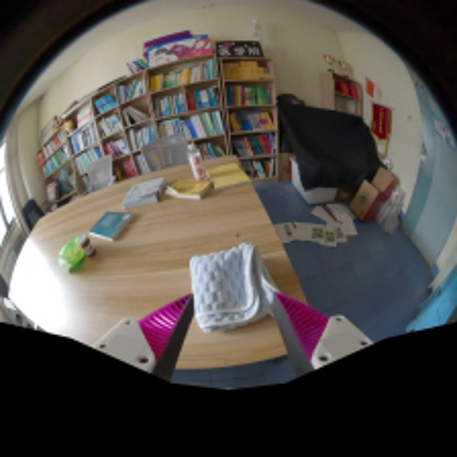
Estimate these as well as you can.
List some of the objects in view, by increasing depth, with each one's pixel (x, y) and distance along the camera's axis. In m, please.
- teal book: [111, 225]; 0.713 m
- white bottle: [194, 158]; 0.827 m
- light blue book: [149, 192]; 0.835 m
- yellow book: [182, 188]; 0.857 m
- yellow book: [223, 176]; 0.917 m
- cardboard box: [366, 200]; 1.407 m
- wooden bookshelf: [249, 78]; 1.471 m
- wooden bookshelf: [143, 103]; 1.538 m
- black cloth cover: [329, 147]; 1.557 m
- gray chair: [100, 176]; 1.818 m

